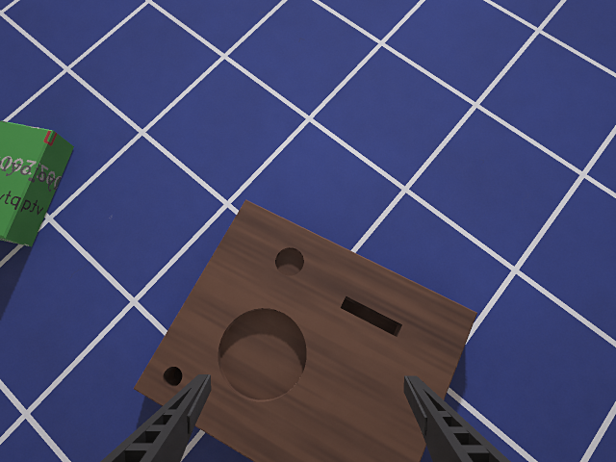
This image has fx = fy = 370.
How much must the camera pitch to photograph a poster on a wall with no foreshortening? ~74°
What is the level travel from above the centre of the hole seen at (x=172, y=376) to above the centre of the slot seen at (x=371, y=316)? ~8.0 cm
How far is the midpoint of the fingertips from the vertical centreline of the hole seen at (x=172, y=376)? ~5.2 cm
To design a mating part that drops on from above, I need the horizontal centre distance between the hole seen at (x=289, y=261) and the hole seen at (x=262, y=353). ~3.8 cm
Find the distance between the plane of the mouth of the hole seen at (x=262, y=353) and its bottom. ~0.5 cm
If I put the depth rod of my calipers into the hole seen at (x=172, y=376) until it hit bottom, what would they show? ~1.2 cm
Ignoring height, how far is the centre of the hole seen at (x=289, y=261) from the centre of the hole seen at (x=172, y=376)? ~6.3 cm
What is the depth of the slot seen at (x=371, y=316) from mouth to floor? ~1.0 cm
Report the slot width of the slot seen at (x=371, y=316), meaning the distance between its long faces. ~0.5 cm
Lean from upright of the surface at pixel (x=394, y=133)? ~90°
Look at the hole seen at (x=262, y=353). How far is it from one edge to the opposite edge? ~3.5 cm
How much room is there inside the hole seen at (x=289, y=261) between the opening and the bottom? ~0.3 cm
